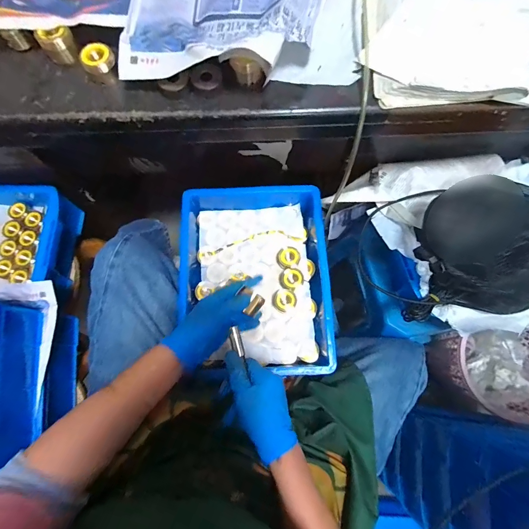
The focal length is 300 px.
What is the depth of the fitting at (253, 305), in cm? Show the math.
Edges: (261, 296), (248, 315)
Real span ≈ 3.3 cm
Span in the image = √((261 − 248)² + (315 − 296)²) = 23 px
Distance = focal length × real span / span in the image = 300 × 3.3 / 23 = 43.0 cm
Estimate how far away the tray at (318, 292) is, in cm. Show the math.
Edges: (282, 185), (282, 376)
Real span ≈ 35.6 cm
Span in the image = 376 − 185 = 191 px
Distance = focal length × real span / span in the image = 300 × 35.6 / 191 = 55.9 cm
